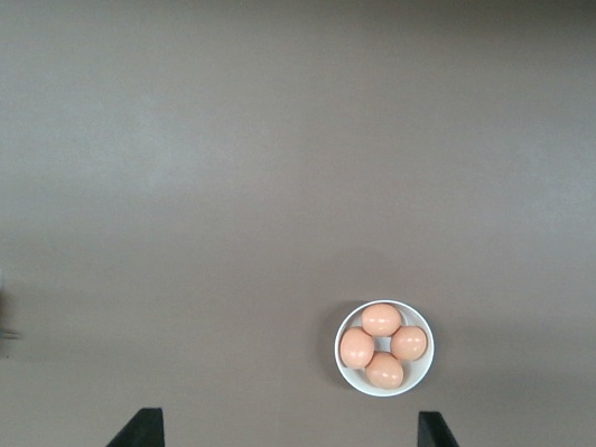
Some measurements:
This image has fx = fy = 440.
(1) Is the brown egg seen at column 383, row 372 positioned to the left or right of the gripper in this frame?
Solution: right
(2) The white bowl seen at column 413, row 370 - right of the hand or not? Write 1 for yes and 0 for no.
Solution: 1
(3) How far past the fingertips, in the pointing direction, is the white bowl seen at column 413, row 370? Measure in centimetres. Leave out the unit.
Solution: 35.7
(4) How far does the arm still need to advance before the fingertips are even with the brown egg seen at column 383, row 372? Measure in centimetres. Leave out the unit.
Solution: 33.0
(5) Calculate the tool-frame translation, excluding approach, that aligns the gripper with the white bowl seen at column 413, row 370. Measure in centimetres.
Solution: 12.6 right and 11.4 down
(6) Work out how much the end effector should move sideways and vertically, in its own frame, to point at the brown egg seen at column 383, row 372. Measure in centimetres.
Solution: 8.4 right and 10.7 down
